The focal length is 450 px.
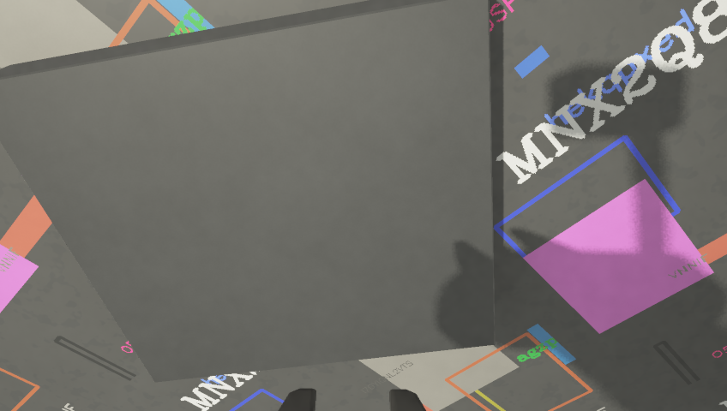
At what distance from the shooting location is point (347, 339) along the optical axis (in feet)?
0.97

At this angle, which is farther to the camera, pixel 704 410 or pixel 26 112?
pixel 704 410

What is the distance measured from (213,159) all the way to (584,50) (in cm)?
19.6

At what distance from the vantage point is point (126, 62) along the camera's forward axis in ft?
0.66

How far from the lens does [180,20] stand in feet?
0.73

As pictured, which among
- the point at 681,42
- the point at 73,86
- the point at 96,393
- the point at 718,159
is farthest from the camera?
the point at 96,393

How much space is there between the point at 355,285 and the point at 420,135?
0.10m

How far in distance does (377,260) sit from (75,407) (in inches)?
12.61

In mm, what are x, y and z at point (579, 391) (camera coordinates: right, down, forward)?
(181, 156, 380)

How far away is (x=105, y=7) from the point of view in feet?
0.72

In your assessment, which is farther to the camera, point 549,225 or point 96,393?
point 96,393

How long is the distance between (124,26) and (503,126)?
204mm

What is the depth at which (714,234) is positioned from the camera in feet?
0.96

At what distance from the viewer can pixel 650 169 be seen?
0.880 feet

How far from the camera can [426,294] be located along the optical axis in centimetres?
27.5

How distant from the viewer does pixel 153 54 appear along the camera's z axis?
0.20m

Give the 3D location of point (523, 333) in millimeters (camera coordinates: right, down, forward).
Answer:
(121, 97, 342)
